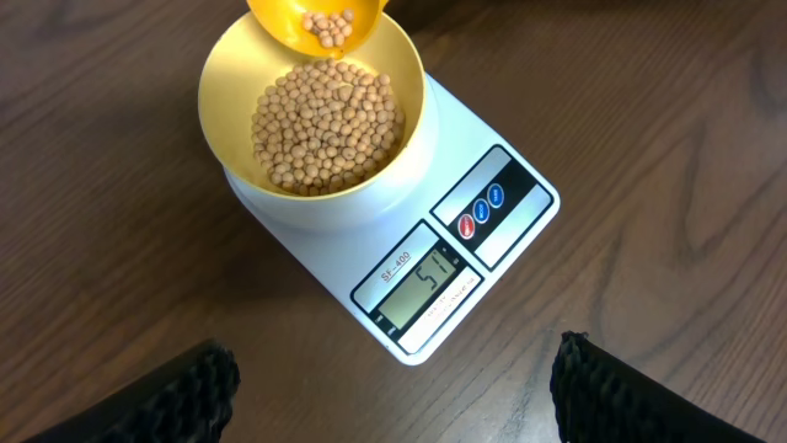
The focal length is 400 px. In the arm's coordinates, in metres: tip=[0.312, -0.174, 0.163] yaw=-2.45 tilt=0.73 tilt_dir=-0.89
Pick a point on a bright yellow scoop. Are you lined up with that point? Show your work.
Bright yellow scoop: pixel (293, 35)
Where the gripper would land, going straight down: (393, 345)
Offset right in the image ≈ -0.059 m
Offset up in the image ≈ 0.172 m
Image right, in the arm's axes = (cos(yaw), sin(yaw)) = (cos(-2.45), sin(-2.45)) = (-0.770, -0.638)
Image up, in the arm's axes = (-sin(yaw), cos(yaw)) = (0.638, -0.770)
Move = offset right × image right + offset up × image up = -0.059 × (-0.770, -0.638) + 0.172 × (0.638, -0.770) = (0.155, -0.095) m
Goal = tip + move = (0.312, -0.174) + (0.155, -0.095) = (0.467, -0.269) m
Length of the move = √(0.155² + (-0.095)²) = 0.182 m
Lined up (within 0.02 m)? 0.182 ≥ 0.02, so no
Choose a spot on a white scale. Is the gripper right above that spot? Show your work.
White scale: pixel (411, 266)
Where the gripper would land, going straight down: (393, 345)
Offset right in the image ≈ 0.010 m
Offset up in the image ≈ 0.047 m
Image right, in the arm's axes = (cos(yaw), sin(yaw)) = (cos(-2.45), sin(-2.45)) = (-0.770, -0.638)
Image up, in the arm's axes = (-sin(yaw), cos(yaw)) = (0.638, -0.770)
Move = offset right × image right + offset up × image up = 0.010 × (-0.770, -0.638) + 0.047 × (0.638, -0.770) = (0.022, -0.043) m
Goal = tip + move = (0.312, -0.174) + (0.022, -0.043) = (0.334, -0.217) m
Length of the move = √(0.022² + (-0.043)²) = 0.048 m
Lined up (within 0.02 m)? 0.048 ≥ 0.02, so no
